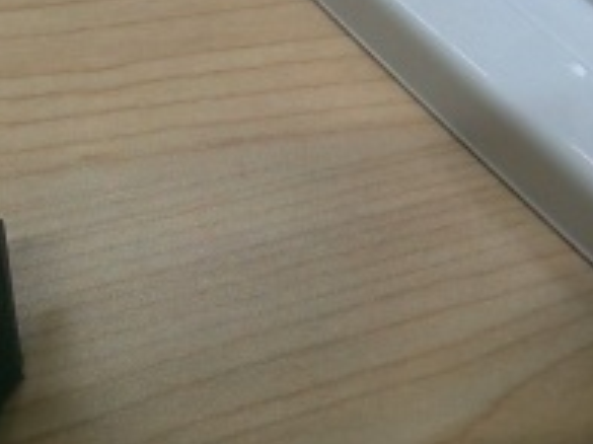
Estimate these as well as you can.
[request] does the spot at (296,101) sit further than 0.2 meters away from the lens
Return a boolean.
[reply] False
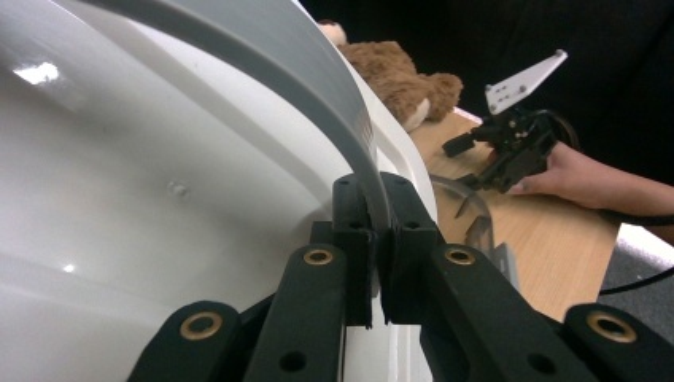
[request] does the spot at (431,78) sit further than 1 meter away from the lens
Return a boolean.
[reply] False
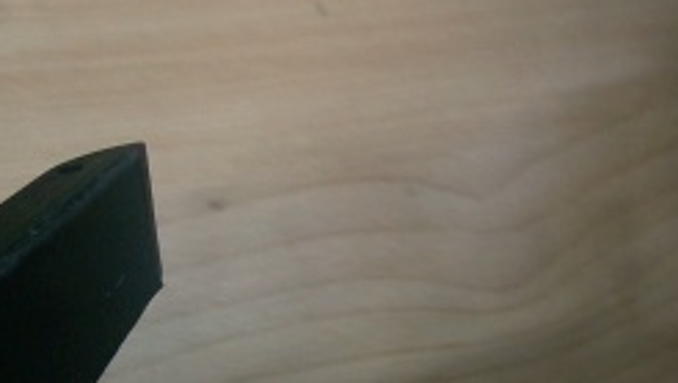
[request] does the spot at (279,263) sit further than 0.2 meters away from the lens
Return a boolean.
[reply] False
